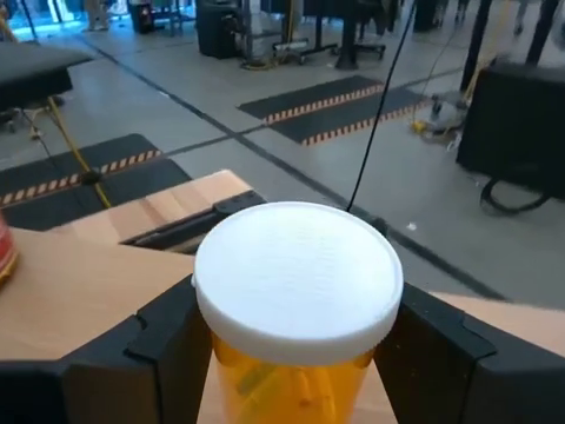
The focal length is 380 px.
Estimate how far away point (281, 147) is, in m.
2.536
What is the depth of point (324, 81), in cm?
363.6
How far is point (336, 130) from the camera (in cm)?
271.3
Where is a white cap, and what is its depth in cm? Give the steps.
Location: (299, 270)
Edge pixels: (193, 275), (401, 292)
Apparent span = sqrt((401 - 193)**2 + (292 - 275)**2) = 209 px
Real span ~ 4.3 cm
Depth = focal length * real span / apparent span = 380 * 4.3 / 209 = 7.8 cm
